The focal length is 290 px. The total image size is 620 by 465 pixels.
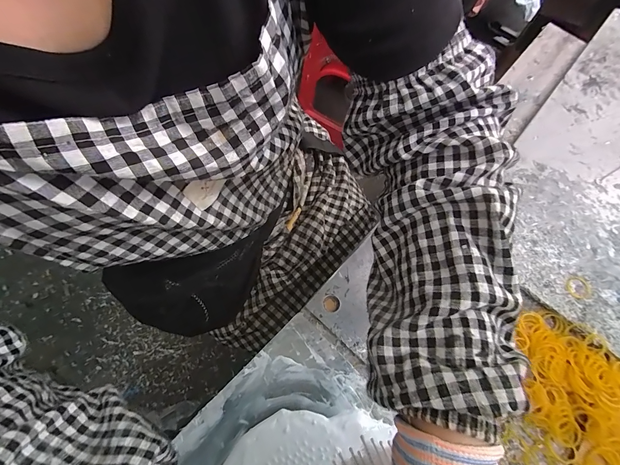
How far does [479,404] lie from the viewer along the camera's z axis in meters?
0.138

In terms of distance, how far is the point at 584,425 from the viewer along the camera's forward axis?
12.63 inches

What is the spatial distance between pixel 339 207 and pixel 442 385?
351 mm

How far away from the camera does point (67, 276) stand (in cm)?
102.5

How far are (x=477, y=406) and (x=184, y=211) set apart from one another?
237 millimetres

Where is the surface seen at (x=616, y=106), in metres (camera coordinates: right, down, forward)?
(0.485, -0.199, 0.460)

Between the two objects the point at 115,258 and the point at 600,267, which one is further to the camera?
the point at 600,267

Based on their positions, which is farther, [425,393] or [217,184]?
[217,184]

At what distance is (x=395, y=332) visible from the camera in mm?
177

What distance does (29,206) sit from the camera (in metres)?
0.168

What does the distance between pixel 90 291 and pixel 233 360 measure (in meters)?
0.560

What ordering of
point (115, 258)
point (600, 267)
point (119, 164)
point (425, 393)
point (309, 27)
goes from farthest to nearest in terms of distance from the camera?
point (600, 267) → point (115, 258) → point (309, 27) → point (119, 164) → point (425, 393)

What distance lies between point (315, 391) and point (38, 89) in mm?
345

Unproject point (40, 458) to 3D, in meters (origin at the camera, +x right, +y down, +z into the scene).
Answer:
(-0.178, 0.150, 0.192)

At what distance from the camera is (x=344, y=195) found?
482 millimetres

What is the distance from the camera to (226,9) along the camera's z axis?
0.152 metres

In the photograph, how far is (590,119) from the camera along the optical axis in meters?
0.451

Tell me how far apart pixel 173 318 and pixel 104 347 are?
784 mm

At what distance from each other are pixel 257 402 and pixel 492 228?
0.979 ft

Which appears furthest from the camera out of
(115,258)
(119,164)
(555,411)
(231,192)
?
(555,411)

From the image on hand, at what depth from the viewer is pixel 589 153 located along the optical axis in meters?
0.432

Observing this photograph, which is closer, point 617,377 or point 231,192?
point 231,192

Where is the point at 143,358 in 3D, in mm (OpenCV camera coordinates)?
(-546, 416, 956)
